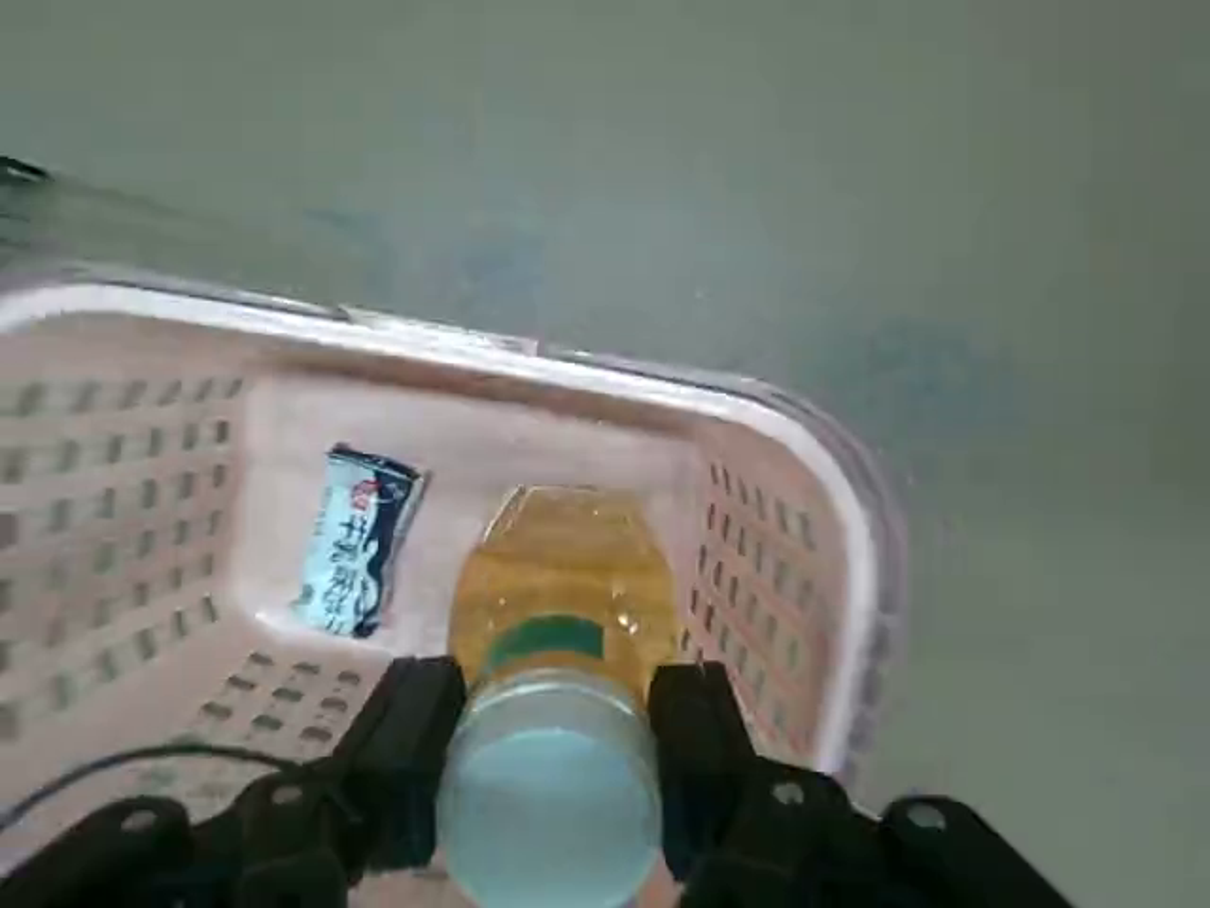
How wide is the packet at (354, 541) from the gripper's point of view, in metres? 0.042
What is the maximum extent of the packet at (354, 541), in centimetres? 9.1
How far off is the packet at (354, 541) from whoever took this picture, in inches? 14.0
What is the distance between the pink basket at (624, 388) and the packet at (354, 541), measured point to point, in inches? 8.0
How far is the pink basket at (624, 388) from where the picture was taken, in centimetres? 21.0
